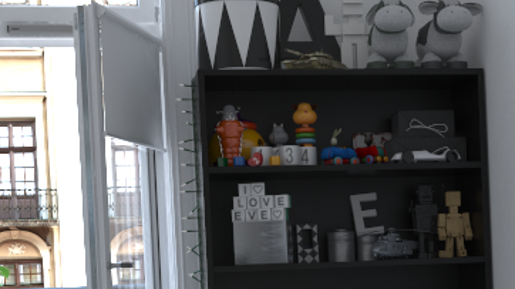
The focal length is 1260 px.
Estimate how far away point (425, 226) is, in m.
4.203
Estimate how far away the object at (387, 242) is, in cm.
416.5
